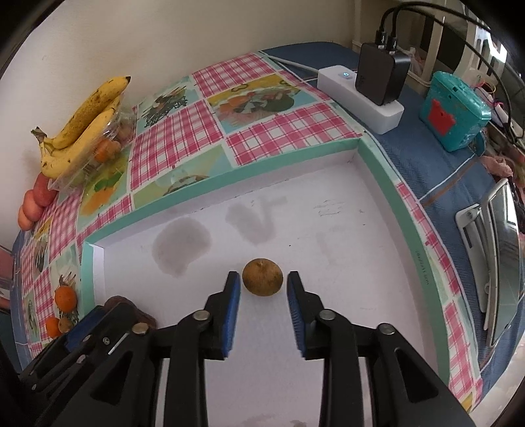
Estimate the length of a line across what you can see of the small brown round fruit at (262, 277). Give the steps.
Actual span ≈ 2.4 cm
Edge pixels: (262, 258), (262, 296)
Span in pixels = 296 - 258 = 38 px
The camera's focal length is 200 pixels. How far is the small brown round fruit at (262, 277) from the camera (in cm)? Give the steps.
Distance from the camera = focal length · actual span / span in pixels = 200 · 2.4 / 38 = 12.6 cm
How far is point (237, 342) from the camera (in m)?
0.129
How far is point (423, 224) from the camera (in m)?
0.138
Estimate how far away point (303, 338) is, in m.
0.063
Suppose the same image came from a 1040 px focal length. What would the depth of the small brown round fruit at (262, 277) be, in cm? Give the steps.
Distance from the camera = focal length · actual span / span in pixels = 1040 · 2.4 / 38 = 65.7 cm
